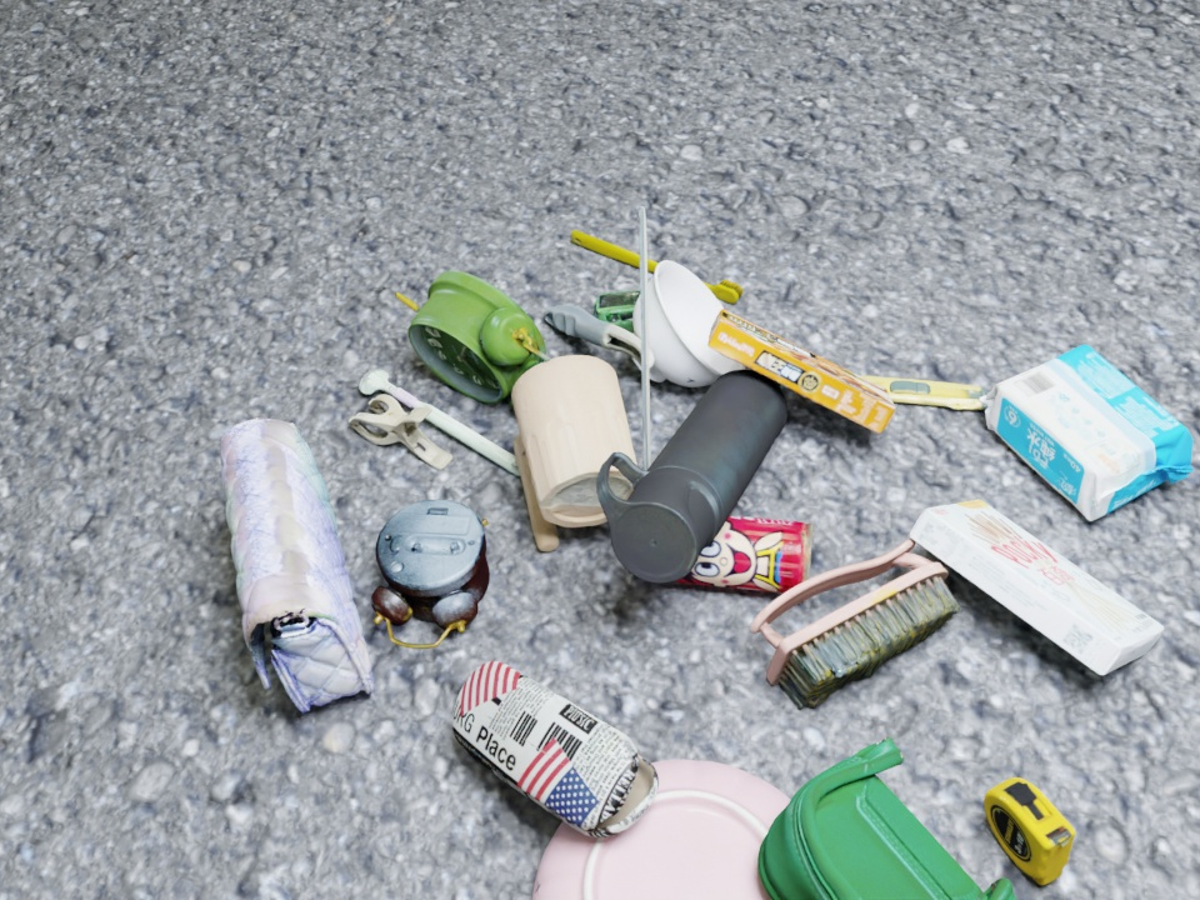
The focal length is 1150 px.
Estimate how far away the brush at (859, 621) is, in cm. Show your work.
Opposite edges: (766, 679), (947, 571)
Actual size parallel to the image plane ~ 14.5 cm
Size in pixels = sqrt((947 - 766)**2 + (679 - 571)**2) = 211 px
Distance from the camera = focal length * actual size / size in pixels = 1150 * 14.5 / 211 = 79.0 cm
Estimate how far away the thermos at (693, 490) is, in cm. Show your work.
Opposite edges: (755, 372), (619, 561)
Actual size parallel to the image plane ~ 16.9 cm
Size in pixels = sqrt((755 - 619)**2 + (561 - 372)**2) = 233 px
Distance from the camera = focal length * actual size / size in pixels = 1150 * 16.9 / 233 = 83.4 cm
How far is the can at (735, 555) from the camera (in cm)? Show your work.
Opposite edges: (676, 582), (809, 525)
Actual size parallel to the image plane ~ 10.6 cm
Size in pixels = sqrt((809 - 676)**2 + (582 - 525)**2) = 145 px
Distance from the camera = focal length * actual size / size in pixels = 1150 * 10.6 / 145 = 84.1 cm
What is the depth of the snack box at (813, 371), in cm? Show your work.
Opposite edges: (713, 327), (892, 417)
Actual size parallel to the image plane ~ 16.0 cm
Size in pixels = sqrt((892 - 713)**2 + (417 - 327)**2) = 200 px
Distance from the camera = focal length * actual size / size in pixels = 1150 * 16.0 / 200 = 92.0 cm
